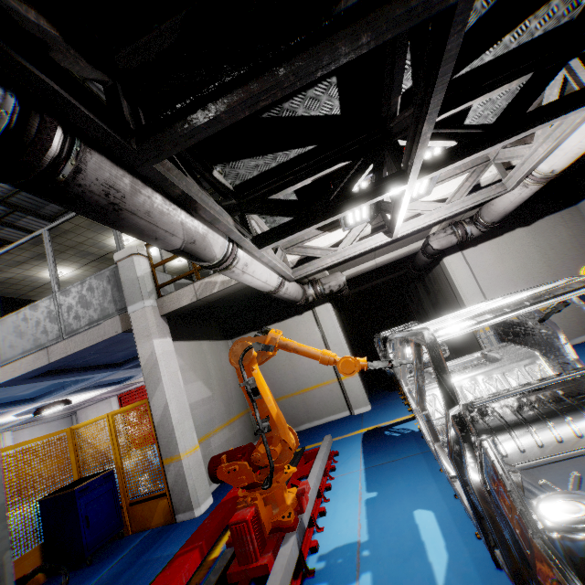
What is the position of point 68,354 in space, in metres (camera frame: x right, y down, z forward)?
(-5.12, 1.41, 6.68)

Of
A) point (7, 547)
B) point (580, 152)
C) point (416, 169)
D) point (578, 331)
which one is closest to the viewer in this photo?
point (416, 169)

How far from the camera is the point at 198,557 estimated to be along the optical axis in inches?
111

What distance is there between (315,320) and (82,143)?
311 inches

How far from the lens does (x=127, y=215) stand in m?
1.95

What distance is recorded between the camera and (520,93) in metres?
3.18

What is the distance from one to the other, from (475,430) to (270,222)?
156 inches

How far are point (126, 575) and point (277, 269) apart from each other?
4.82 meters

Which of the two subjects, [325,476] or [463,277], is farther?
[463,277]

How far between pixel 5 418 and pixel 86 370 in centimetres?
734

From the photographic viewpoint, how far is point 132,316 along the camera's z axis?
6.07 m

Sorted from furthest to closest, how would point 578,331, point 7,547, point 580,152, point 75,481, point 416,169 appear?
1. point 578,331
2. point 75,481
3. point 7,547
4. point 580,152
5. point 416,169

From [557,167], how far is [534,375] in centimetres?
293

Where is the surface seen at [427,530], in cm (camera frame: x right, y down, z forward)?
(133, 235, 289)

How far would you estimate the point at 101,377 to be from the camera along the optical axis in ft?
35.7

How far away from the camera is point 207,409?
715 centimetres

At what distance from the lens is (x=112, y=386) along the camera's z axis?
1456cm

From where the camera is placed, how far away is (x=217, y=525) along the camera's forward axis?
126 inches

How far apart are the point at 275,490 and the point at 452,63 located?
417 cm

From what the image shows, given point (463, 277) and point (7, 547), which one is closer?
point (7, 547)

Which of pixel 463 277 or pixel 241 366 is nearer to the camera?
pixel 241 366

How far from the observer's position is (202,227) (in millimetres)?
2666

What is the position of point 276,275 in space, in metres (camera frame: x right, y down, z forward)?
(-0.27, -0.28, 4.89)
